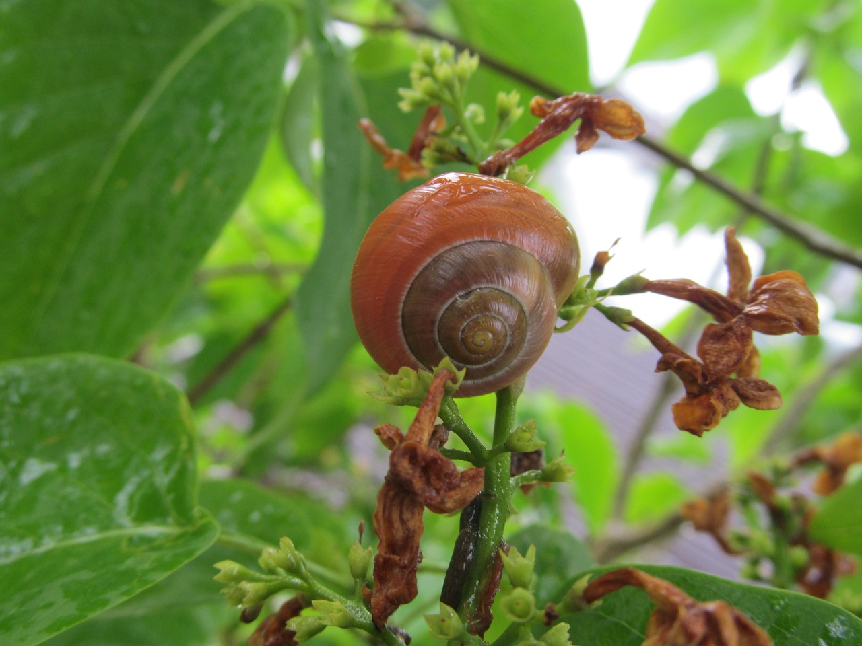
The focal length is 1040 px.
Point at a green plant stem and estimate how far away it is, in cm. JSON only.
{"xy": [492, 504], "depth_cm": 9.5}
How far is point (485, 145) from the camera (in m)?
0.11
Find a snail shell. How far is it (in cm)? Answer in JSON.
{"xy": [465, 278], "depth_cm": 9.4}
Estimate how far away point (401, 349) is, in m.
0.10
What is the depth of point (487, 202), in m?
0.09
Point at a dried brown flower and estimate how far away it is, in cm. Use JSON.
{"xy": [412, 498], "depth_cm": 8.8}
